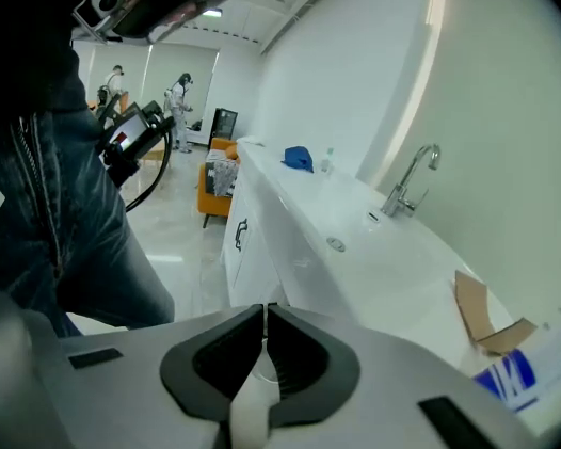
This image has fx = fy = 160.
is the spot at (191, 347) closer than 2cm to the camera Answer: No.
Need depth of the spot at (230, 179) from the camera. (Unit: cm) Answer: 109.9cm.
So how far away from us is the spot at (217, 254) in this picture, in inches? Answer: 43.7in.
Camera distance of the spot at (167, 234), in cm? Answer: 107.3cm.
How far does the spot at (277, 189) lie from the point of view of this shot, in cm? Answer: 27.5cm.
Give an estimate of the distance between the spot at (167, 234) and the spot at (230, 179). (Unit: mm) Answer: 660mm.
